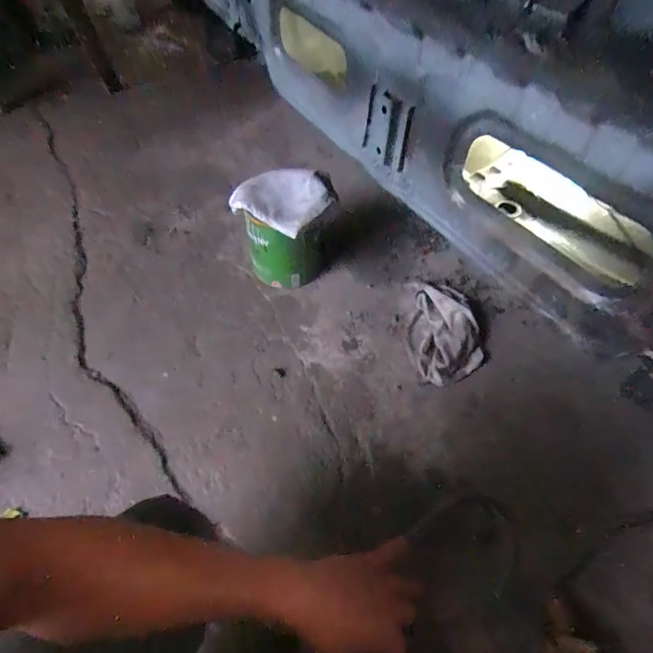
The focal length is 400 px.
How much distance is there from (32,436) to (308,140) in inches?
40.97

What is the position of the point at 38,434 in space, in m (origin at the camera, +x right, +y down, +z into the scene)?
(-0.530, 0.198, 0.714)

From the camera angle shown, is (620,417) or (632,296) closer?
(632,296)

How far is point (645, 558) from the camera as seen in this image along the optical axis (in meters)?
0.596

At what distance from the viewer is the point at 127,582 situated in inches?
12.90

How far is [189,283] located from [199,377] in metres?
0.258

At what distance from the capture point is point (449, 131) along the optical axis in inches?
16.85

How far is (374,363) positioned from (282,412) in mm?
206

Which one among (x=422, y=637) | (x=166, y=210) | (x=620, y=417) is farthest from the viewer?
(x=166, y=210)

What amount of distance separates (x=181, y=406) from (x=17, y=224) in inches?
29.02

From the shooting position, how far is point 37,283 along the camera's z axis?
3.047 ft

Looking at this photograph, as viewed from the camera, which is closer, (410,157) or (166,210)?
(410,157)

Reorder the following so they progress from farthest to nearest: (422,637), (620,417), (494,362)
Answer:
(494,362), (620,417), (422,637)

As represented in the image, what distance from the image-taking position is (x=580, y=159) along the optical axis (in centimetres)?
34.0

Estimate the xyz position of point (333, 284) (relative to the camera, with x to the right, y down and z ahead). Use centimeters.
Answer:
(1.4, -9.6, 90.3)

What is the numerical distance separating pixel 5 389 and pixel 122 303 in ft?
0.902

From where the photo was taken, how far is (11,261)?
0.964 meters

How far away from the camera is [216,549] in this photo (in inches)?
14.19

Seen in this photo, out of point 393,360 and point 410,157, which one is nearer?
point 410,157

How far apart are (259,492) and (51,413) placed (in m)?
0.428

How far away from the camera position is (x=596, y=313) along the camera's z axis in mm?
387

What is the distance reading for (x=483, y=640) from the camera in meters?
0.576

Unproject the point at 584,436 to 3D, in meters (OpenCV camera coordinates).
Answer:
(0.434, 0.186, 0.697)
